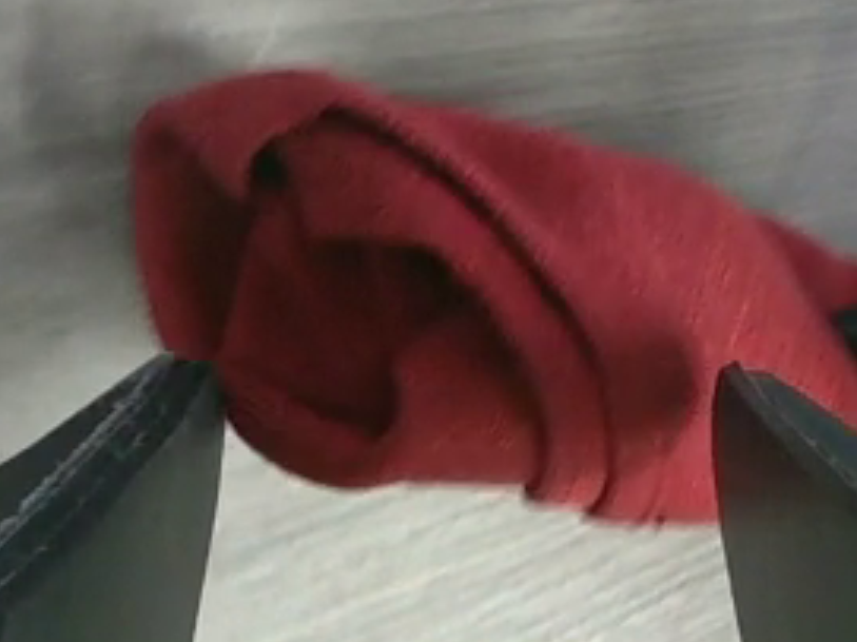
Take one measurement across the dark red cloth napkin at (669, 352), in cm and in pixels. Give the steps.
Physical size ≈ 4.9 cm
Opposite edges: (627, 520), (712, 186)
Apparent size = √((712 − 627)² + (520 − 186)²) = 345 px
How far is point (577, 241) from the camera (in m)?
0.16
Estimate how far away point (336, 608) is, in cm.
19.9
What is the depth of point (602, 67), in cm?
20.7
